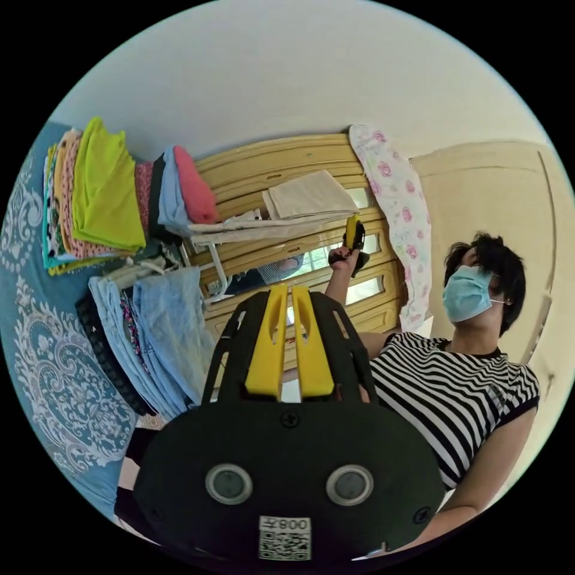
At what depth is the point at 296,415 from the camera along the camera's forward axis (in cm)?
4.8

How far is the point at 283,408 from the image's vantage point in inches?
1.96

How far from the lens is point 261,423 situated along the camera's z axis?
45mm

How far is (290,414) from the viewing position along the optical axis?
48 millimetres

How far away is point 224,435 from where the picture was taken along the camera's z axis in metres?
0.040

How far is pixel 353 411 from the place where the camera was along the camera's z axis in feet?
0.156

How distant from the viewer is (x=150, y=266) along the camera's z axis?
1.404ft

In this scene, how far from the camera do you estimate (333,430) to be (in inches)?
1.68
